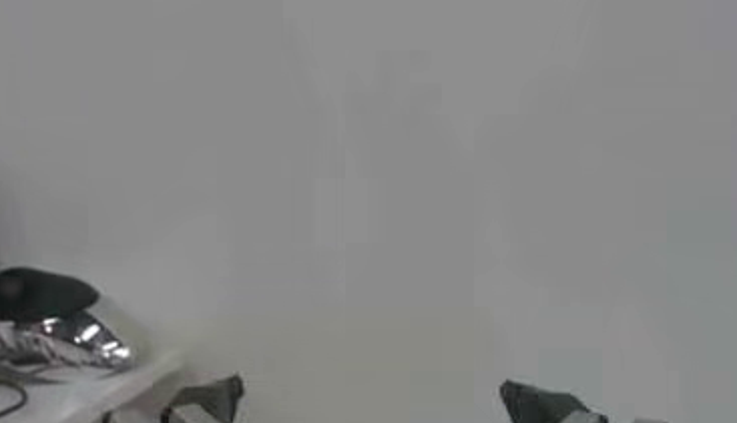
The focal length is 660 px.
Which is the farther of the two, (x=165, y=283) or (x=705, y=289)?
(x=165, y=283)

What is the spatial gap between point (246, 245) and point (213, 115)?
14.2cm

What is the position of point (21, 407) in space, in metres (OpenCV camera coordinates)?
(-0.291, 0.165, 0.537)

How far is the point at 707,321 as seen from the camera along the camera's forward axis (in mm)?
621

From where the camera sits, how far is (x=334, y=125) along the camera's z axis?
67.5 cm

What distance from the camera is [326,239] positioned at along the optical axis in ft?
2.229

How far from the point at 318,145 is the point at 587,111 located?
264mm

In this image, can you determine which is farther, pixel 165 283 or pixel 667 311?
pixel 165 283

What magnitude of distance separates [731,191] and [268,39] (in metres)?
0.471

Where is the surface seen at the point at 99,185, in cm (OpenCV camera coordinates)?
(-29.8, -2.9, 72.2)

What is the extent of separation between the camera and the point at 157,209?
0.710 m

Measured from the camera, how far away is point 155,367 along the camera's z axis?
25.88 inches

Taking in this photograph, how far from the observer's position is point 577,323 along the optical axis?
64.1cm

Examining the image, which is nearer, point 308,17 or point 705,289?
point 705,289

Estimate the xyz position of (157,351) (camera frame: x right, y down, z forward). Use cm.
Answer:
(-23.0, 15.3, 70.6)

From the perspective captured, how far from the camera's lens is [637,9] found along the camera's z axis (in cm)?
62.4

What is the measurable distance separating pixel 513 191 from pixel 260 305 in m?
0.285

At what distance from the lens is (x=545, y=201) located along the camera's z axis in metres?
0.642

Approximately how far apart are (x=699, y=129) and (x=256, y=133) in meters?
0.429

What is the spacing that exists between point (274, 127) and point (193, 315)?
0.221 m

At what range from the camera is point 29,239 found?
73.9cm
